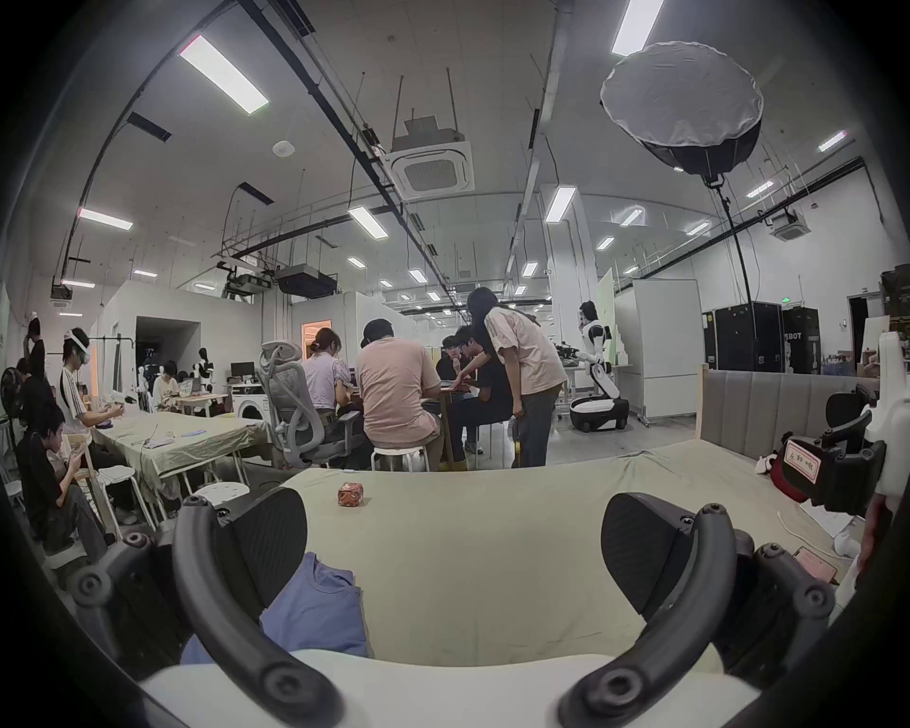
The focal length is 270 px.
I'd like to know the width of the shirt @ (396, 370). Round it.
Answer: roughly 0.4 meters
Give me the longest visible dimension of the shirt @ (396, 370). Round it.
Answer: around 0.6 meters
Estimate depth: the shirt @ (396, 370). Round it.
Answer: I'd say 1.5 meters.
